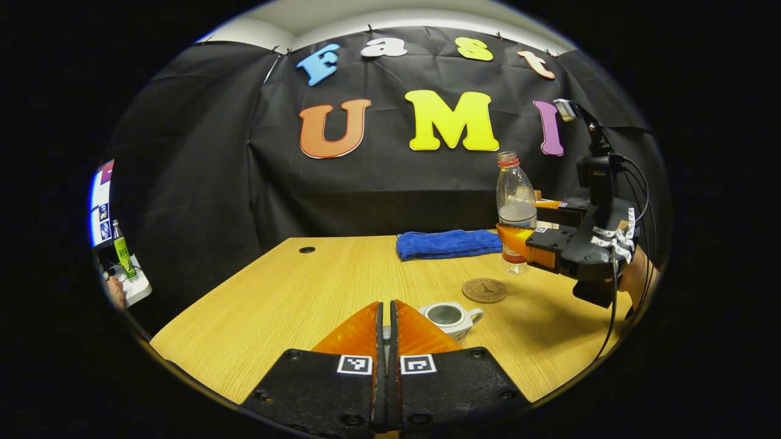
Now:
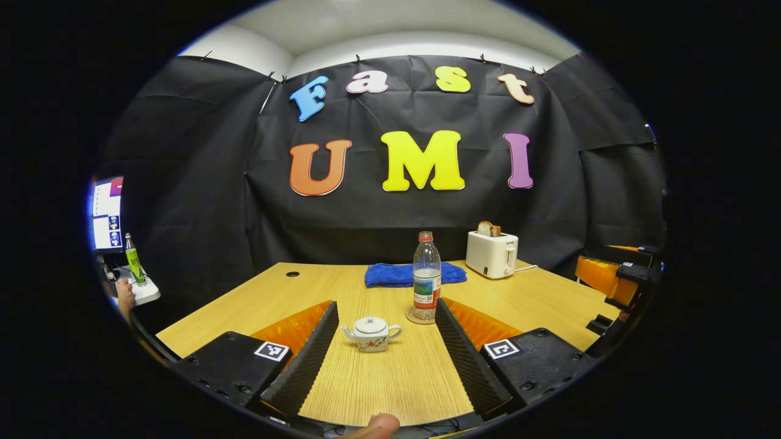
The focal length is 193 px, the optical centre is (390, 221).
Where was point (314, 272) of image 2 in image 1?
[333, 246]
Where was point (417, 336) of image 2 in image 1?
[486, 317]
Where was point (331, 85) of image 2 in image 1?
[342, 51]
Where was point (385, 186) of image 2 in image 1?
[413, 145]
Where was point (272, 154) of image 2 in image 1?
[279, 119]
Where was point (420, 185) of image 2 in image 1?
[451, 144]
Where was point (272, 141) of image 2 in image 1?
[278, 107]
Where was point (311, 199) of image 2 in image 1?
[326, 162]
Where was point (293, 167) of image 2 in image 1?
[303, 129]
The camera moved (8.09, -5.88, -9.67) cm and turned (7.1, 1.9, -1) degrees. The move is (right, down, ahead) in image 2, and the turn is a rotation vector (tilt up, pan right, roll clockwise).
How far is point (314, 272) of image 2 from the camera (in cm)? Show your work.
In image 1: (333, 246)
Lens distortion: too large to triangulate
Estimated depth ≈ 65.0 cm
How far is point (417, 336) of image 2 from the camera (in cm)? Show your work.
In image 1: (486, 317)
Lens distortion: too large to triangulate
Estimated depth ≈ 30.7 cm
